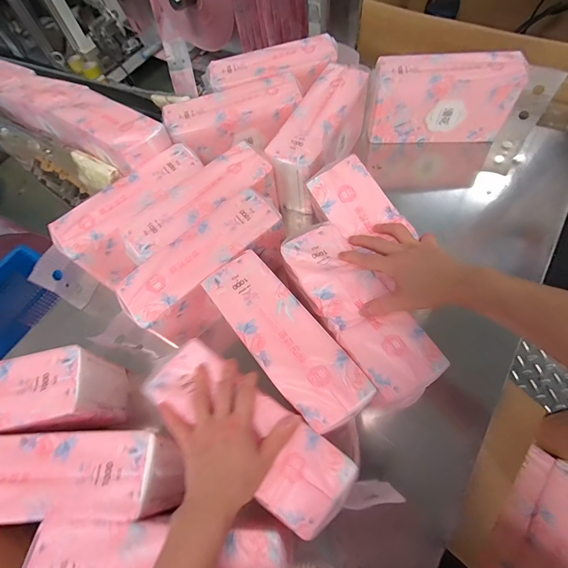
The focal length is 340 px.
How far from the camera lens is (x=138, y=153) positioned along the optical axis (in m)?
0.553

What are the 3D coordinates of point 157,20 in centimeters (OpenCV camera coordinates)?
(-64.5, -134.9, 172.1)

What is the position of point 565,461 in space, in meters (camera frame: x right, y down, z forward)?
(0.502, 0.316, 0.601)

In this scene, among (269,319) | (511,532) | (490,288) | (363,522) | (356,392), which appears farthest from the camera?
(511,532)

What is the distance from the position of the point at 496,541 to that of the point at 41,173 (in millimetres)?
1171

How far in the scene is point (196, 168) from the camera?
56.8 cm

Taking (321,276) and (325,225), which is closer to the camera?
(321,276)

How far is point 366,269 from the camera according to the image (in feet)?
1.430

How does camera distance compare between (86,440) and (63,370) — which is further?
(63,370)

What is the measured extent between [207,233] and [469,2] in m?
1.144

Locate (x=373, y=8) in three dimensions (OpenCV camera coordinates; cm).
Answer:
(20.4, -62.8, 76.8)

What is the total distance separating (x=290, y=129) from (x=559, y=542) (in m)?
0.817

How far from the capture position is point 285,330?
426 millimetres

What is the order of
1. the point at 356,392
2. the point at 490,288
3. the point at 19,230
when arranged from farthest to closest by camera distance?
the point at 19,230 → the point at 356,392 → the point at 490,288

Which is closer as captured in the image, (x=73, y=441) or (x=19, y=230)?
(x=73, y=441)

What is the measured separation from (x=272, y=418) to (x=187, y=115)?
54.1cm

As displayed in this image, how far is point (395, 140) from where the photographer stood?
710 millimetres

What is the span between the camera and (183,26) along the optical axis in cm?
169.6

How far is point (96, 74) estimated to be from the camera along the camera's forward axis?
6.582ft

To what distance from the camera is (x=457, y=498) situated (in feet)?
1.786

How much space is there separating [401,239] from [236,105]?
404 mm

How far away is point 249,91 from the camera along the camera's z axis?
2.070ft

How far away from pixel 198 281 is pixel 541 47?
82.1 cm
